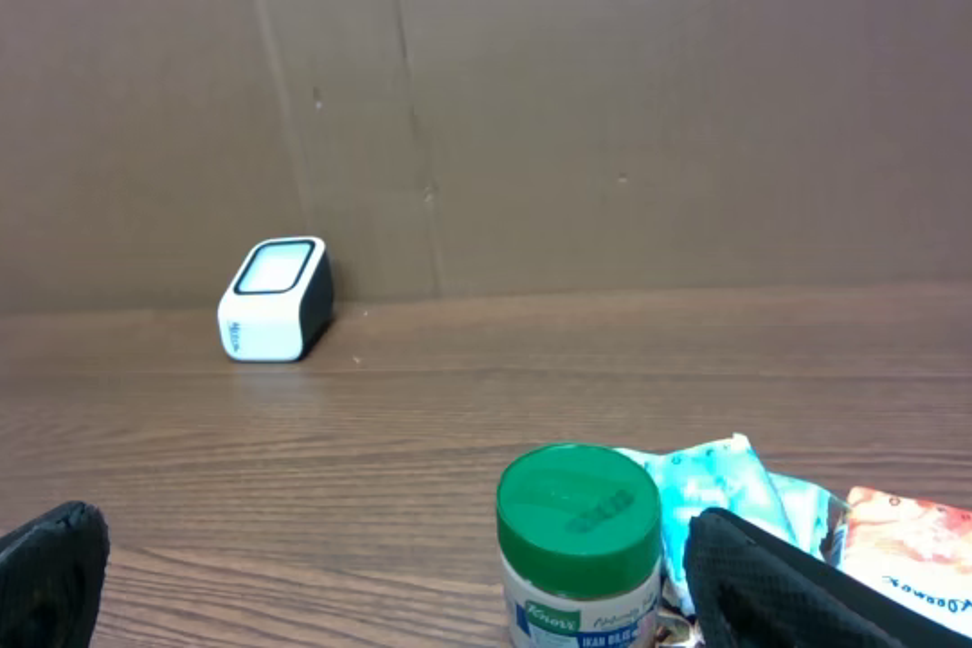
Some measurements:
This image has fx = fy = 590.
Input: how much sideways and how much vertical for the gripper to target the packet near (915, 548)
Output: Right 8.8 in, down 5.0 in
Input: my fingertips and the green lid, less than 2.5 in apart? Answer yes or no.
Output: No
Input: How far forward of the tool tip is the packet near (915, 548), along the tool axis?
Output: 4.8 in
